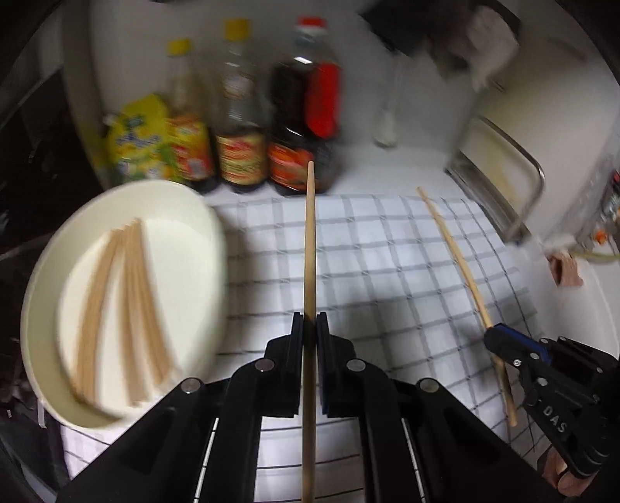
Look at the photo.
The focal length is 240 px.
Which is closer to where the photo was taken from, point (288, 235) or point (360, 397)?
Point (360, 397)
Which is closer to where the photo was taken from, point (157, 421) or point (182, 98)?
Point (157, 421)
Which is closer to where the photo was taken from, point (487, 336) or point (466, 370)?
Point (487, 336)
